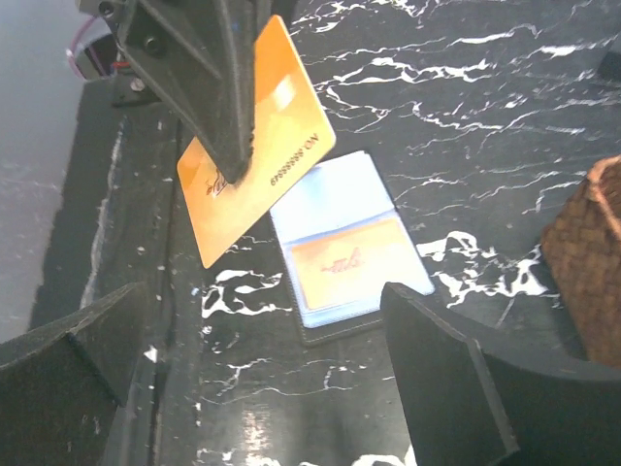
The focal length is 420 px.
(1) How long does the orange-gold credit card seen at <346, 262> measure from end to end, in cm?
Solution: approximately 8.7 centimetres
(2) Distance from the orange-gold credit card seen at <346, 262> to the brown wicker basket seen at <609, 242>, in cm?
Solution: approximately 15.8 centimetres
